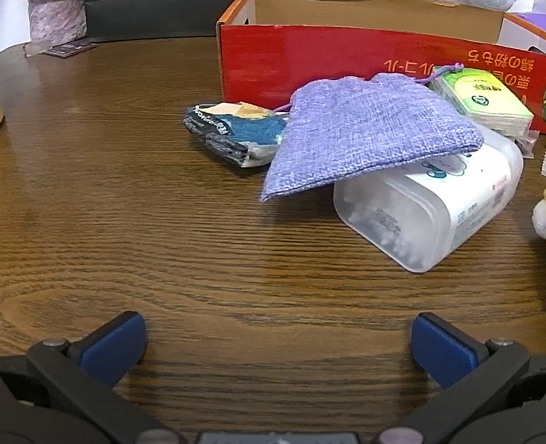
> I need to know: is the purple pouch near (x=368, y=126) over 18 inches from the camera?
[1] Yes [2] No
[2]
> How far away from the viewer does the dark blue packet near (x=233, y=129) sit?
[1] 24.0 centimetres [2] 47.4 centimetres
[1]
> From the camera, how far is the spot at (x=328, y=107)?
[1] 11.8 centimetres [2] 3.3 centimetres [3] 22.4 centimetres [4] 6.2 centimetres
[3]
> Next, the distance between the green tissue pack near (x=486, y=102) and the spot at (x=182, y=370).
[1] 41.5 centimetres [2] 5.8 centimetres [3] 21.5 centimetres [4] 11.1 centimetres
[3]
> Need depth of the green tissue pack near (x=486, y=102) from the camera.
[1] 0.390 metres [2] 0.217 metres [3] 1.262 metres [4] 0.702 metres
[2]
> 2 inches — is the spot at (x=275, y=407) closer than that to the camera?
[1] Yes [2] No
[2]
